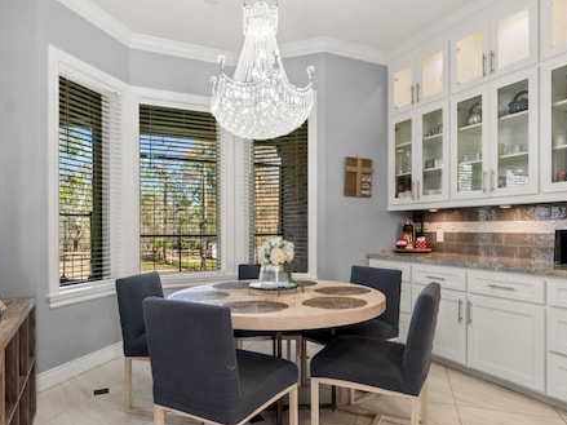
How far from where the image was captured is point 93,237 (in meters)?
3.56

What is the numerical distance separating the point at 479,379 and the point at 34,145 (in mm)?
3600

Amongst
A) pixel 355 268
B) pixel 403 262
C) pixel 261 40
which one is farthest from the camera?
pixel 403 262

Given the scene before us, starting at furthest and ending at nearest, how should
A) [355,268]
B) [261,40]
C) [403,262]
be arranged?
[403,262], [355,268], [261,40]

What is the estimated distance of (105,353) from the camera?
11.6 feet

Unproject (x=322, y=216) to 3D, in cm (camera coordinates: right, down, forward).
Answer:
(36, 4, 408)

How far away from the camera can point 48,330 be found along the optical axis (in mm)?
3057

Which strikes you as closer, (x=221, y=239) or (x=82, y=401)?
(x=82, y=401)

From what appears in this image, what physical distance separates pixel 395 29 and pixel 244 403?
3432 millimetres

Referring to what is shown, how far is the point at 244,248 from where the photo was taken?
4.31 m

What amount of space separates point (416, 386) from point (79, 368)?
2.57 meters

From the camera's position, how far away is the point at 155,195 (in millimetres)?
4055

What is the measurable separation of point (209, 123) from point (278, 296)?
2.42 m

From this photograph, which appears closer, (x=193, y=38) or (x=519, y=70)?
(x=519, y=70)

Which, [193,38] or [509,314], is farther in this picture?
[193,38]

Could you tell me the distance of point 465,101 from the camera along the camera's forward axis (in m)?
3.62

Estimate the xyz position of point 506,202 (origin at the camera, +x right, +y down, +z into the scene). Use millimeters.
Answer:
(1679, -74, 3284)

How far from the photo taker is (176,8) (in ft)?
11.6

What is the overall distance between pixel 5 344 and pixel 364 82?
372 centimetres

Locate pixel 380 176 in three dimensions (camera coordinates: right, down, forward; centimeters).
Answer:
(97, -36, 437)

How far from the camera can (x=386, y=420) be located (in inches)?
97.9

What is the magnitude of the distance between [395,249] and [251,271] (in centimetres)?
159

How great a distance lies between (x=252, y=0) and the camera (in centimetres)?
340
